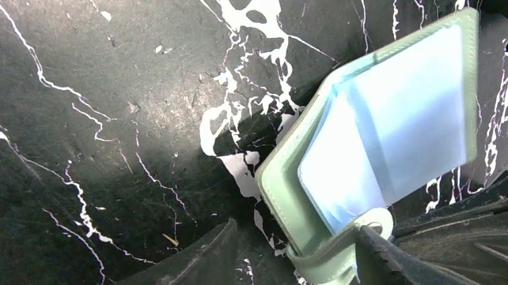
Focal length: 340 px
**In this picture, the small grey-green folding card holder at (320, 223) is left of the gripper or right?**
Right, judging by the image.

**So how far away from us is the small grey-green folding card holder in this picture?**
Somewhere near 16.3 centimeters.

